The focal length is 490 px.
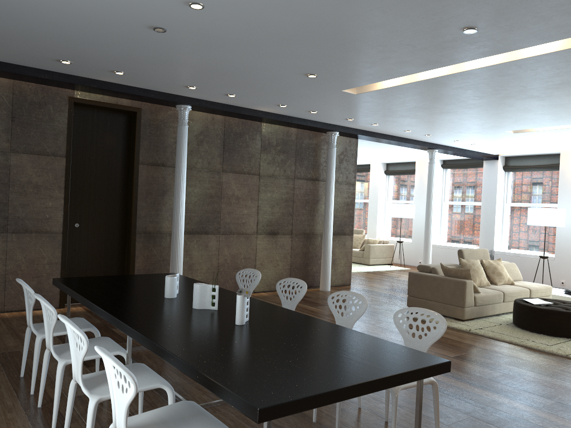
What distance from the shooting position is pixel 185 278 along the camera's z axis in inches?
193

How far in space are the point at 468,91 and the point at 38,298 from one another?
17.0 feet

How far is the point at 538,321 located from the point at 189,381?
15.1 ft

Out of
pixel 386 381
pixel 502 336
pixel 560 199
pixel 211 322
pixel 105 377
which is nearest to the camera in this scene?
pixel 386 381

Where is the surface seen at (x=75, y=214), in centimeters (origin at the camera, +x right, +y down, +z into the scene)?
(-291, 0, 684)

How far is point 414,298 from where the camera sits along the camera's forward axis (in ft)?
24.6

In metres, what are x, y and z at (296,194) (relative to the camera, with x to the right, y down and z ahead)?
(0.19, -0.34, 8.87)

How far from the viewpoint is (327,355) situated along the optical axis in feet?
8.31

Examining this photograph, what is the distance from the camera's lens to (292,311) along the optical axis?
3587mm

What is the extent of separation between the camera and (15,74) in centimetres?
584

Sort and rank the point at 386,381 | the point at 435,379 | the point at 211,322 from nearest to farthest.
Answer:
the point at 386,381, the point at 211,322, the point at 435,379

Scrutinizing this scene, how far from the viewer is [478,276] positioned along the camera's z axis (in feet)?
25.3

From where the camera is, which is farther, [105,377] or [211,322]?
[211,322]

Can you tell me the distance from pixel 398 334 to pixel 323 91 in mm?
3192

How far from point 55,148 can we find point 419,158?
9.72 meters

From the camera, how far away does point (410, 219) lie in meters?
14.5

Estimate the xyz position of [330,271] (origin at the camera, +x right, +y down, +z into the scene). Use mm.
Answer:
(819, 1053, 9019)

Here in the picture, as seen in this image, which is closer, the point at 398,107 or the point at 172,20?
the point at 172,20

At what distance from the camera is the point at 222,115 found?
7.85 m

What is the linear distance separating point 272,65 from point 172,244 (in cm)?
319

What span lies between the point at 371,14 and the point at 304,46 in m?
0.95

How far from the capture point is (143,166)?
715cm
